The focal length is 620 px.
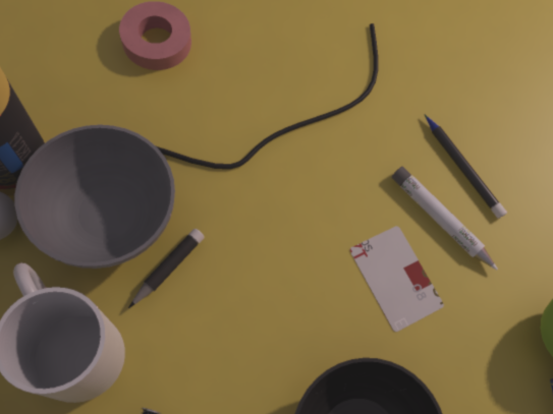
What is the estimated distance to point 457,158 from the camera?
59.5cm

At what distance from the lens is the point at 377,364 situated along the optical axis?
1.590ft

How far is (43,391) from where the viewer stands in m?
0.415

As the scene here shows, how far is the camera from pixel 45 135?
0.579 meters

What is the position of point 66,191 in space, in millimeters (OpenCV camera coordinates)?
(-181, -13, 551)

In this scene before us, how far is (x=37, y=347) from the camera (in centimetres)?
50.6

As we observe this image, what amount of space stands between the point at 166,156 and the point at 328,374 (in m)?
0.250

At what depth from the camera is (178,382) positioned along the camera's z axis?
0.509 m

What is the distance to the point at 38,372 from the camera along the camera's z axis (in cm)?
50.1

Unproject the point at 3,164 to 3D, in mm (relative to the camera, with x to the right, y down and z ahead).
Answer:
(-214, -33, 503)

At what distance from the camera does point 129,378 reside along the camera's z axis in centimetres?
50.8

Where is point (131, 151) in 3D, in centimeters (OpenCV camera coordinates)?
(-12.5, -4.9, 54.9)

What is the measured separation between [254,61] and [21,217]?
267mm

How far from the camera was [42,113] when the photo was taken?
587 millimetres
